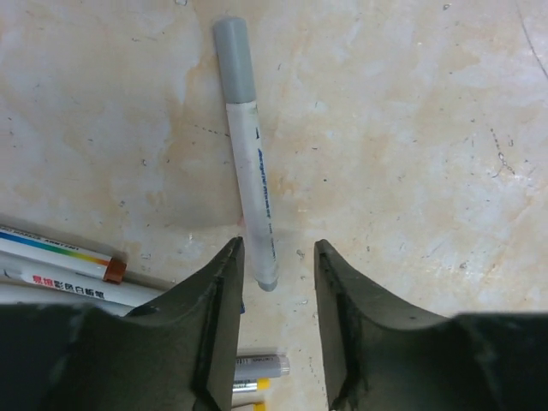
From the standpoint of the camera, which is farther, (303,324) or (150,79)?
(303,324)

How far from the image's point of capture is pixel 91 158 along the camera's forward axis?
141 millimetres

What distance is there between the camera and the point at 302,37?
137mm

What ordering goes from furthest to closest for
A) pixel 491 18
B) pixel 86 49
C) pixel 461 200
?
1. pixel 461 200
2. pixel 491 18
3. pixel 86 49

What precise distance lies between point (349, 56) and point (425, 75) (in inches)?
1.50

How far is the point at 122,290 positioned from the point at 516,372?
0.160 metres

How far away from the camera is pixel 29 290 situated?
15.2cm

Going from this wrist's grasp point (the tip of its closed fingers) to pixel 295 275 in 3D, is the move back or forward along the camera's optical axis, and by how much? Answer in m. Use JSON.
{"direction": "forward", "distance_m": 0.031}

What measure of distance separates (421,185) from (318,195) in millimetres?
55

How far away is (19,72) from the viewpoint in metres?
0.125

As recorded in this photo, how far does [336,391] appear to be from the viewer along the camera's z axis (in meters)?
0.090

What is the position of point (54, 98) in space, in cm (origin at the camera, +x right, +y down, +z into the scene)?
(-8.8, -4.2, 13.0)

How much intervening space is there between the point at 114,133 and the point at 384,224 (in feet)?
0.451

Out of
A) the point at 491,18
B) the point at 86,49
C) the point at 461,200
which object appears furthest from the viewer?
the point at 461,200

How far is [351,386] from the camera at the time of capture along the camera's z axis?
0.073 meters

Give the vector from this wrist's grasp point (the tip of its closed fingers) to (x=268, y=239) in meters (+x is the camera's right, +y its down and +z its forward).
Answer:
(-0.006, -0.003, 0.015)

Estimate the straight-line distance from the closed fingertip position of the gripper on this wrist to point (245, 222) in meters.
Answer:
0.024

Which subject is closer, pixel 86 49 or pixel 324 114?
pixel 86 49

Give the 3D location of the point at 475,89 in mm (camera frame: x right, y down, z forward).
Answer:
(94, -56, 158)

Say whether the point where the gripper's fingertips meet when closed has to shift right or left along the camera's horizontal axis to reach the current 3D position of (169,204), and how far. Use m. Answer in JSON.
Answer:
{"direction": "left", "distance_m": 0.051}

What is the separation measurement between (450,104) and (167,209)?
143mm

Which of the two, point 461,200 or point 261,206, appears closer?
point 261,206

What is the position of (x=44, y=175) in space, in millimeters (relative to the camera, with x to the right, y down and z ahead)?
(-99, -13, 140)

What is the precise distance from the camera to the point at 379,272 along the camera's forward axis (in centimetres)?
19.0

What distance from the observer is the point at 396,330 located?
0.044m

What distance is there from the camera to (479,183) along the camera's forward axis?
0.179 meters

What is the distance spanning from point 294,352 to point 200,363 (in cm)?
14.5
